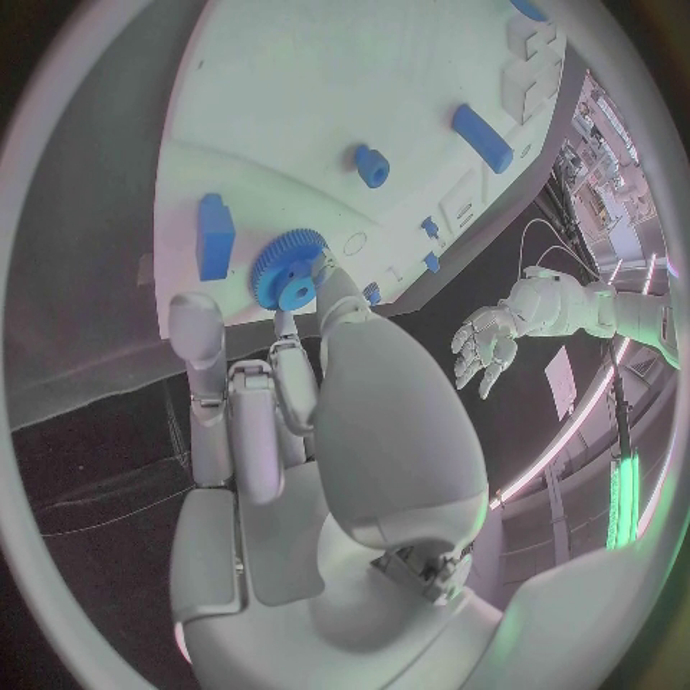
### Tell me how far into the scene point (178, 224) sits, measured from the camera. Roughly is fine.
Roughly 6 cm.

### What's the depth to point (500, 381)? Roughly is fine.
Roughly 81 cm.

### Where along the depth axis is point (362, 135), counting from the camera? Roughly is fine.
Roughly 7 cm.

### Point (486, 167) from point (216, 266), distance? Roughly is fine.
Roughly 25 cm.

